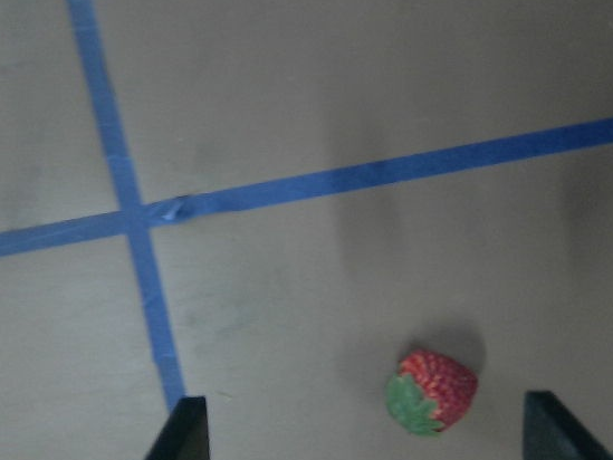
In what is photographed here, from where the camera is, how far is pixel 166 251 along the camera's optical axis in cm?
21.5

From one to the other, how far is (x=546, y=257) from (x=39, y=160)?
0.683ft

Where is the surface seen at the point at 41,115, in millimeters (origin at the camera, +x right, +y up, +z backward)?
(-104, 45, -207)

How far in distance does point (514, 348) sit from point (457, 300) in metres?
0.033

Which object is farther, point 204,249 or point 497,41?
point 204,249

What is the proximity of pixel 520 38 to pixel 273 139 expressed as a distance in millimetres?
102

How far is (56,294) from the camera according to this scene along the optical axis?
8.73 inches

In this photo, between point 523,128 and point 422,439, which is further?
point 422,439

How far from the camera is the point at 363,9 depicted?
193 mm

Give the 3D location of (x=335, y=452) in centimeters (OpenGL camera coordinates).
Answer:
(1.3, -9.8, -23.0)

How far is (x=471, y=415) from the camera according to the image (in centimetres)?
22.4

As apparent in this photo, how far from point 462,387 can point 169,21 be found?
0.178 meters

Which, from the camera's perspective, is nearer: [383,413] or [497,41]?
[497,41]

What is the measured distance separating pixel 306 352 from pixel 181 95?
0.117 meters

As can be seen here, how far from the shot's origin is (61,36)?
20.0 centimetres

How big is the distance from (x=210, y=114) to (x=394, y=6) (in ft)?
0.267

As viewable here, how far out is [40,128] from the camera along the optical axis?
208 millimetres

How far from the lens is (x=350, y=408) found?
8.90 inches

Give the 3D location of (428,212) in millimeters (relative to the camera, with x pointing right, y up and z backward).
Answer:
(49, 7, -207)

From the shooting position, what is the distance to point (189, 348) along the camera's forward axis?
224 mm

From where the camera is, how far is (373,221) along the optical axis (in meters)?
0.209
